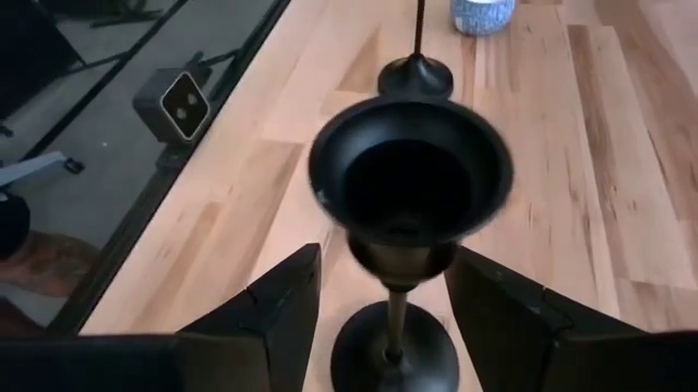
- how far from the taller holder at (410, 161) are the gripper tips right now
[centimeters] Round it. Format: JSON
- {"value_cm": 3}
